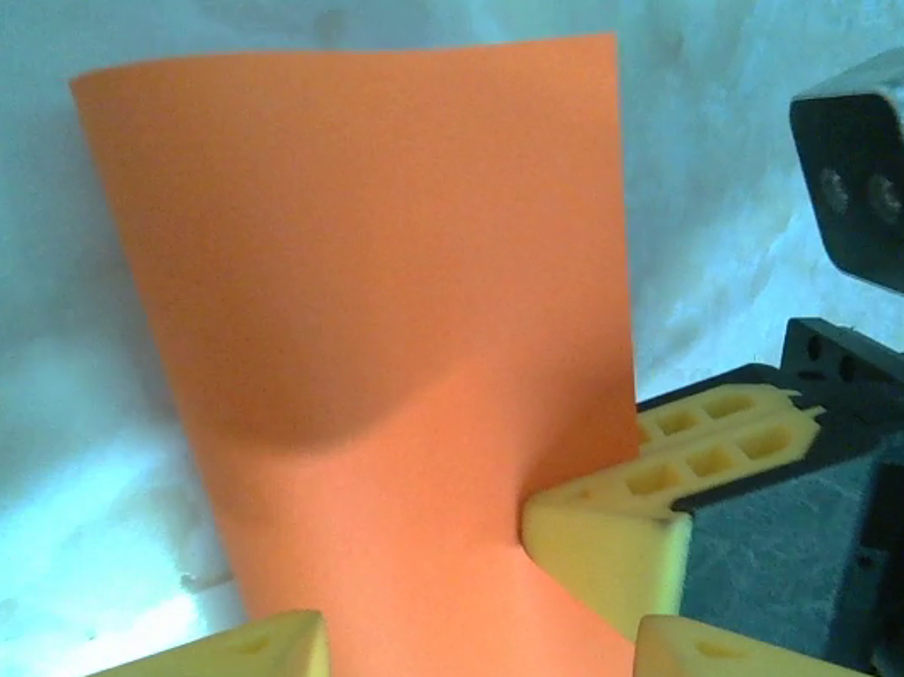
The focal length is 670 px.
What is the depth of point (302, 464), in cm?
11.7
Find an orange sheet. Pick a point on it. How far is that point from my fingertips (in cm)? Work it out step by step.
Where the fingertips would meet: pixel (482, 646), depth ~ 9.4 cm
Orange sheet: pixel (376, 241), depth ~ 10.8 cm
Ahead = object depth - fingertip depth = 10.8 - 9.4 = 1.4 cm
Right of the fingertips ~ -1.7 cm
Down from the fingertips ~ -6.0 cm
Total distance = sqrt(ahead**2 + right**2 + down**2) = sqrt(1.4**2 + (-1.7)**2 + (-6.0)**2) = 6.4 cm
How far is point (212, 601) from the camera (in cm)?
13.3
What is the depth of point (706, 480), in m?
0.129
